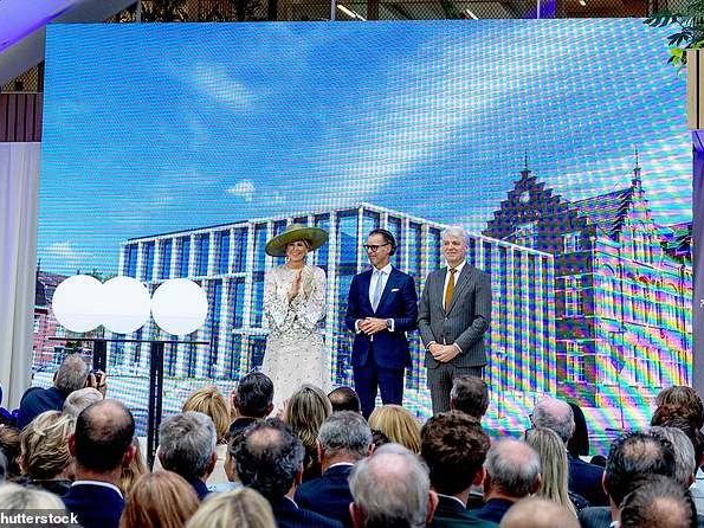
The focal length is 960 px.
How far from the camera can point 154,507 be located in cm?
224

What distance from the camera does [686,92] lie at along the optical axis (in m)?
7.55

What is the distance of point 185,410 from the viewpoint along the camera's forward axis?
4.00 metres

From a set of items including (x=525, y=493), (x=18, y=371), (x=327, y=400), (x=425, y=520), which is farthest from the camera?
(x=18, y=371)

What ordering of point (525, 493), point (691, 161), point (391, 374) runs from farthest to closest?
1. point (691, 161)
2. point (391, 374)
3. point (525, 493)

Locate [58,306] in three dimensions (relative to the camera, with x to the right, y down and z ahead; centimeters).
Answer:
(-185, 26, 604)

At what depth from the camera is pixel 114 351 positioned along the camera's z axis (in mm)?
9141

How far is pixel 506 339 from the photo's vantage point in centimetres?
834

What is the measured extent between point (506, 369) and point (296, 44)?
357cm

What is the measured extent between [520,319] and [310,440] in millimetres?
4719

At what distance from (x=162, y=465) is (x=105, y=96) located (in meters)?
6.76

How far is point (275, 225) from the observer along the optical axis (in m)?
8.86

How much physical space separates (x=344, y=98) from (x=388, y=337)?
3.02 m

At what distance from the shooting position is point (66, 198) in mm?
9200

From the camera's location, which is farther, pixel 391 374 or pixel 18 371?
pixel 18 371

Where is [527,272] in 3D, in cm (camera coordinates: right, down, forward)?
(152, 8, 835)

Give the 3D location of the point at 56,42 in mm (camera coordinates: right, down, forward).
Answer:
(-2845, -2134, 9207)

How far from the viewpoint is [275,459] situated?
2.75 meters

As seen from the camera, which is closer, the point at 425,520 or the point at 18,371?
the point at 425,520

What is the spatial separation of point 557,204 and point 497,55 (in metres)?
1.47

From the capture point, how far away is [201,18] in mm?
9467

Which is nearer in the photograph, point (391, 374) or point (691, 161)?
point (391, 374)

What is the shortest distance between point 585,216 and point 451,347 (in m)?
2.50
